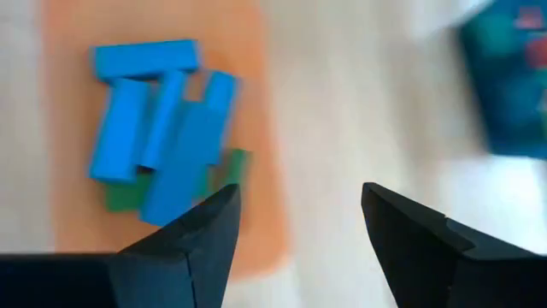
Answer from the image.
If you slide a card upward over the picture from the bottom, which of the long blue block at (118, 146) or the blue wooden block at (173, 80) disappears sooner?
The long blue block.
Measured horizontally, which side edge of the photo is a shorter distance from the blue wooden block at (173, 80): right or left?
Left.
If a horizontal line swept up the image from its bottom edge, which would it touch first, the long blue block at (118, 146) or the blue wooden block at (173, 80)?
The long blue block.
